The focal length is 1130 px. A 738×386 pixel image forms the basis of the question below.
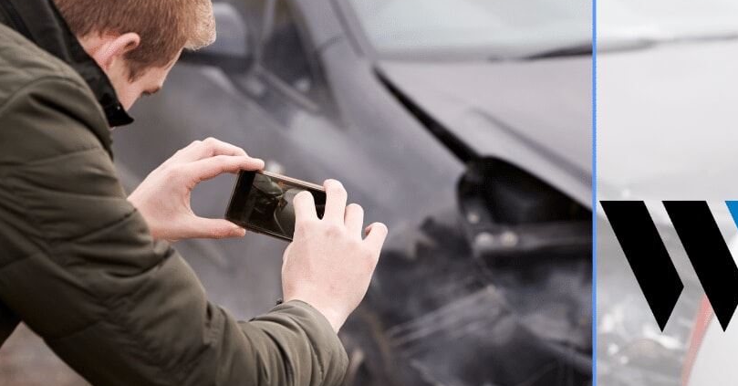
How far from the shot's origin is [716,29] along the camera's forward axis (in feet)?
8.65

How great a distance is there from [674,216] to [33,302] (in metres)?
1.32

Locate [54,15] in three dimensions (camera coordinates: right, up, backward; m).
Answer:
(-0.33, 0.19, -1.19)

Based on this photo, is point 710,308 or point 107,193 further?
point 710,308

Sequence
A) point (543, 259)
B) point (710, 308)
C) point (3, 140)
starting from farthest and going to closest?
point (543, 259) > point (710, 308) > point (3, 140)

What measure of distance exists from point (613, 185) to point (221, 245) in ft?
3.24

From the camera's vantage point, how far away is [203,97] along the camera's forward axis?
2.73 meters

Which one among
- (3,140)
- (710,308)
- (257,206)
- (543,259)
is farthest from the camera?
(543,259)

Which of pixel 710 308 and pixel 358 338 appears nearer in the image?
pixel 710 308

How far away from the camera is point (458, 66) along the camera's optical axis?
2488 millimetres

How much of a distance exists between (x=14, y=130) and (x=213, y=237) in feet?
1.63

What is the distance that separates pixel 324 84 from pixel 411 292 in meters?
0.52

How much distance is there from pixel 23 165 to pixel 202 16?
0.39 m

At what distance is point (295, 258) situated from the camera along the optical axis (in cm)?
134

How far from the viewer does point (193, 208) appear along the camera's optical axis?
2.62 meters

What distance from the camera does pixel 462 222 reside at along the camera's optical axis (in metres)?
2.22

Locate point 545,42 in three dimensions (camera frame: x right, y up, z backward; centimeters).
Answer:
(40, 34, -257)

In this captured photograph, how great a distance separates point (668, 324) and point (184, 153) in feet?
3.42

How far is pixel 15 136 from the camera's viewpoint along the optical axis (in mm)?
1043

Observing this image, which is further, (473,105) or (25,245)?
(473,105)

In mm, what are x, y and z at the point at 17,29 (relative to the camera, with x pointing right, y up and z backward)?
(-368, 171, -1173)

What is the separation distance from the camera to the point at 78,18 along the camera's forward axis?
1.25 meters

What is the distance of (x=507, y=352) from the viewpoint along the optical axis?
218cm
